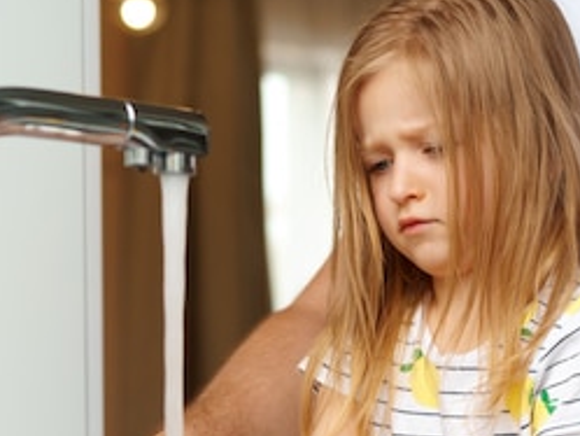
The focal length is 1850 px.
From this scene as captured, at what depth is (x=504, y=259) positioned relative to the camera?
1.53 m

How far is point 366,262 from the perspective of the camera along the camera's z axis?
5.36 ft

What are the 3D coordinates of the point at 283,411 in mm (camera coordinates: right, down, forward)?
(-7, 180, 1713)

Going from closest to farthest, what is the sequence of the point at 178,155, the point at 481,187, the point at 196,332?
the point at 178,155 < the point at 481,187 < the point at 196,332

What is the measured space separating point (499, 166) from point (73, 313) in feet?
1.38

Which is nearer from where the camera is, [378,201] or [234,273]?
[378,201]

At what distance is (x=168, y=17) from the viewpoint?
5954 millimetres

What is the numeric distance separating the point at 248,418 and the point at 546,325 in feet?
1.11

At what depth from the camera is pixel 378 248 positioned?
1.62 meters

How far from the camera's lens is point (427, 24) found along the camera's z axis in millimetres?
1603

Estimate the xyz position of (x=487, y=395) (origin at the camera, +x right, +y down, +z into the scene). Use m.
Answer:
(0.16, 0.14, 1.49)

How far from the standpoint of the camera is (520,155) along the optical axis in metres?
1.55

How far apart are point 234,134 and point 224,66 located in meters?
0.22

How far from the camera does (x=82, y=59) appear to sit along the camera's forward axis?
67.5 inches

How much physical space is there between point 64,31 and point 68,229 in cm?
18

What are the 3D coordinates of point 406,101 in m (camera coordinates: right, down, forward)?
(0.10, -0.10, 1.56)

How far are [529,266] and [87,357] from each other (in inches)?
17.1

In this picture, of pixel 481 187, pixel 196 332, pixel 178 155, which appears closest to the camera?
pixel 178 155

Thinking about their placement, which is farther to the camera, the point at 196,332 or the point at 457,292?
the point at 196,332

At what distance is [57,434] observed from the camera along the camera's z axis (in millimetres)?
1655

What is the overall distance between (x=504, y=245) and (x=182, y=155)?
543mm

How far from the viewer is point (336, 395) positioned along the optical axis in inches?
64.1
